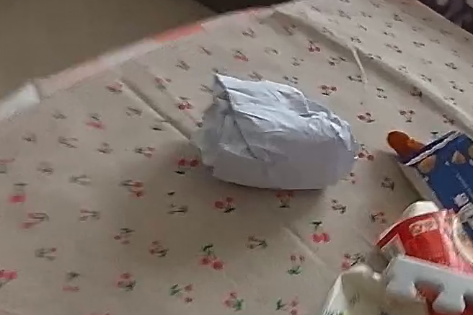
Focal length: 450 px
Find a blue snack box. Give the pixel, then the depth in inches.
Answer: (471, 184), 12.1 inches
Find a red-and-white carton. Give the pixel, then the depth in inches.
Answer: (439, 260), 10.0 inches
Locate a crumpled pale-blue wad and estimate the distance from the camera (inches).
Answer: (273, 141), 10.7 inches
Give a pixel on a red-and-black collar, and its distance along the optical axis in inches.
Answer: This photo doesn't show any red-and-black collar.
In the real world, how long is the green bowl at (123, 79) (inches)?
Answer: I don't see a green bowl.
